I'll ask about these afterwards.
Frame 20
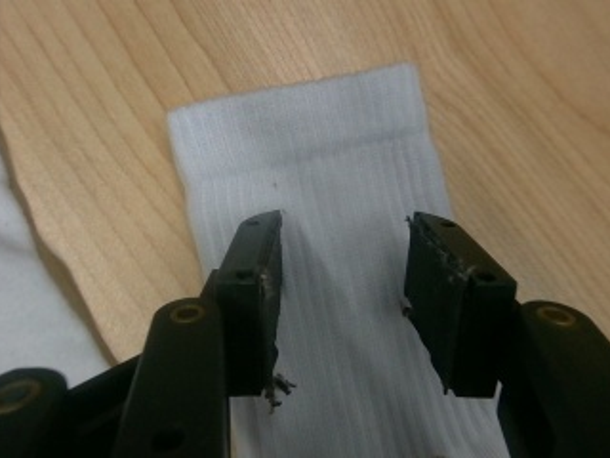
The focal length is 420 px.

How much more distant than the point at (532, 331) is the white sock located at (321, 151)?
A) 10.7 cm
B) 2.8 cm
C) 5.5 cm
C
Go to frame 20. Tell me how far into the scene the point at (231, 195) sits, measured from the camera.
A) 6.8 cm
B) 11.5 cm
B
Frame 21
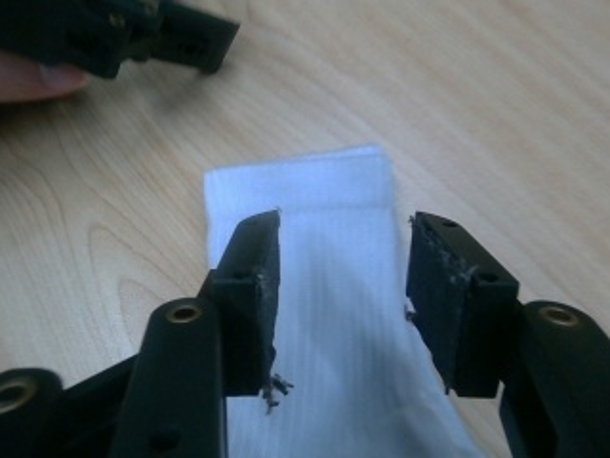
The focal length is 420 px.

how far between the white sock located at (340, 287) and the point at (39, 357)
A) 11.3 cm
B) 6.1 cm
A
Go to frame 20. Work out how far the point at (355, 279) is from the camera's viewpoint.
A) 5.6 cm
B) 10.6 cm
B
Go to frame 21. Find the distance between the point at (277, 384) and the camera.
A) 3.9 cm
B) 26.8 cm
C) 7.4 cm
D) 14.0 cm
D
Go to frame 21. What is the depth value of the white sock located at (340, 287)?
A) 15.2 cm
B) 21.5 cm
A
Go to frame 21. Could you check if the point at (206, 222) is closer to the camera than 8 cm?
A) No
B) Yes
A
